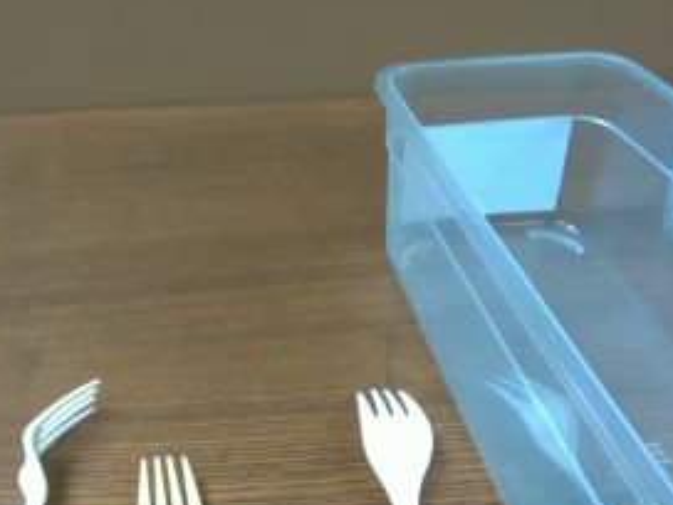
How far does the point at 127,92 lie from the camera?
0.605 metres

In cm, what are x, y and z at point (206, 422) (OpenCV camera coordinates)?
(-5.6, 7.2, 33.7)

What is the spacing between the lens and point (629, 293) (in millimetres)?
425

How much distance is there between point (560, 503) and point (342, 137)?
14.00 inches

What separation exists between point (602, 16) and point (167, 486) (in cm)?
49.7

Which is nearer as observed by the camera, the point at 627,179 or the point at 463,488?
the point at 463,488

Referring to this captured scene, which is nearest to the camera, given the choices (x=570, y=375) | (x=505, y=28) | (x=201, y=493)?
(x=570, y=375)

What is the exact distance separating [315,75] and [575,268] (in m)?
0.270

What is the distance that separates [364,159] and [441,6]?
0.482ft

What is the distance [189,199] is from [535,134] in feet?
0.672

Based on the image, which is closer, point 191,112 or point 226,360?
point 226,360

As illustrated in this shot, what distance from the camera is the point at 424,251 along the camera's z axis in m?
0.368

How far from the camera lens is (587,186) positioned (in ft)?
1.504

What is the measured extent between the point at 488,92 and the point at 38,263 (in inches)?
10.10

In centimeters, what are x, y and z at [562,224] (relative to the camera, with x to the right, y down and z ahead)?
(12.6, -1.6, 47.0)

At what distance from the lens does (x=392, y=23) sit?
23.95 inches

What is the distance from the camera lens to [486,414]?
1.059 ft

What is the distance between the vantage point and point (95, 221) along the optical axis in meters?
0.468

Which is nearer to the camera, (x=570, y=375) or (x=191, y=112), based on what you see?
(x=570, y=375)

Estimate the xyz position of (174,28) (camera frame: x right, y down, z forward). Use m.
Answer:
(-0.120, -0.164, 0.584)

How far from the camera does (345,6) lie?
1.953ft

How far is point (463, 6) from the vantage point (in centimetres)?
61.0

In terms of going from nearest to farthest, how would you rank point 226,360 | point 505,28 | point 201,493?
point 201,493
point 226,360
point 505,28
